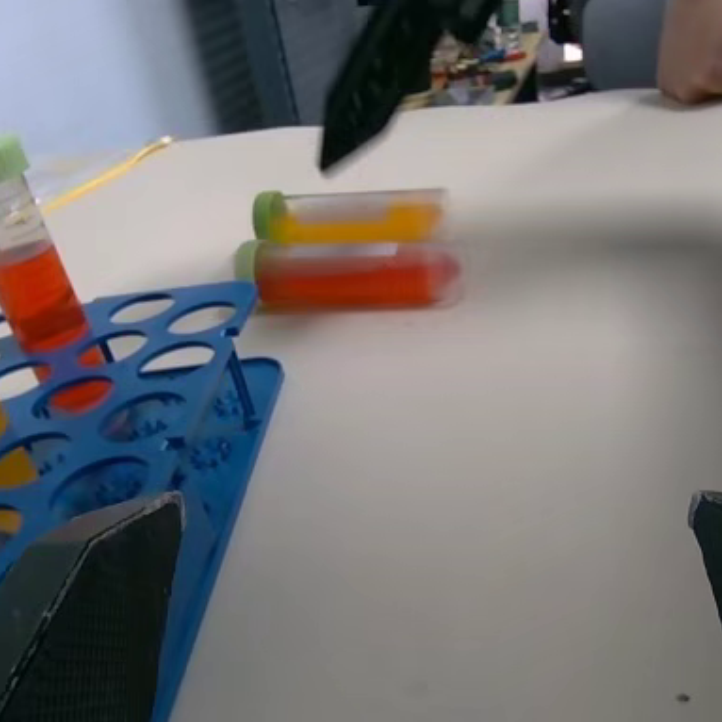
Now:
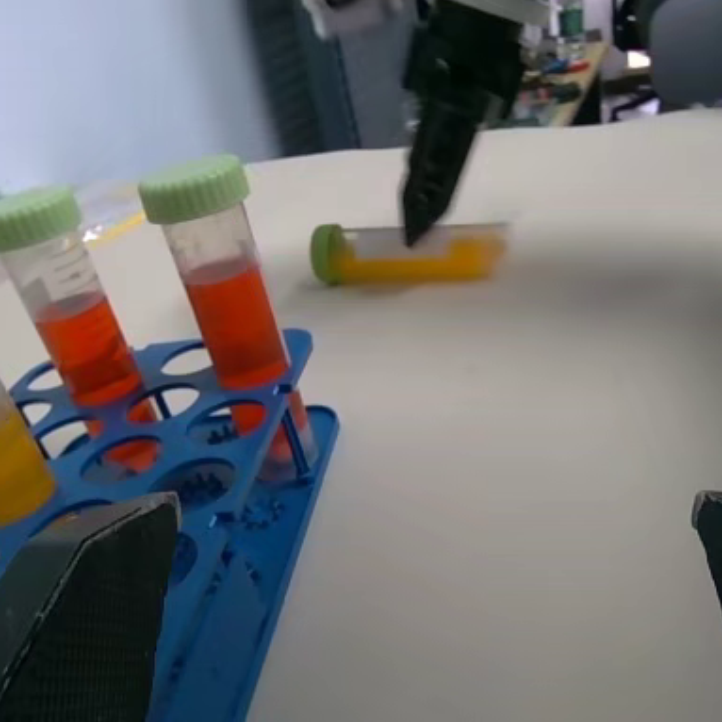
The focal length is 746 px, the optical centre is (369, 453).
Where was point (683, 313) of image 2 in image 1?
[607, 269]
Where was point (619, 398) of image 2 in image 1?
[548, 344]
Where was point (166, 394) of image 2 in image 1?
[114, 342]
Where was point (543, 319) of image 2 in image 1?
[478, 276]
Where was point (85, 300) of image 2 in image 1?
[33, 247]
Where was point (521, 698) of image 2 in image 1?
[457, 599]
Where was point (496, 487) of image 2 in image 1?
[434, 423]
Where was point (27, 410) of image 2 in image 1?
out of view
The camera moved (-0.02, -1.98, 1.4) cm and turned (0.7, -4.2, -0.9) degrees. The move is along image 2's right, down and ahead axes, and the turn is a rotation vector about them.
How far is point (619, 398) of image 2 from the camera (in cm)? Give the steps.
In image 1: (548, 344)
Lens distortion: small
Corrected for the turn = (548, 344) rotated by (-0.7, 4.2, 0.9) degrees = (608, 354)
Parallax in y = 354 - 398 = -44 px
Pixels from centre = 354 - 453 = -99 px
Depth = (focal length · move down - pixels from centre · move ahead) / parallax = (746 · (-1.98) - (-99) · 1.4) / (-44) = (-1477.08 - (-138.6)) / (-44) = -1338.48 / (-44) = 30.4 cm
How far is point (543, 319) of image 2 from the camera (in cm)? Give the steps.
In image 1: (478, 276)
Lens distortion: small
Corrected for the turn = (478, 276) rotated by (-0.7, 4.2, 0.9) degrees = (537, 285)
Parallax in y = 285 - 319 = -34 px
Pixels from centre = 285 - 453 = -168 px
Depth = (focal length · move down - pixels from centre · move ahead) / parallax = (746 · (-1.98) - (-168) · 1.4) / (-34) = (-1477.08 - (-235.2)) / (-34) = -1241.88 / (-34) = 36.5 cm
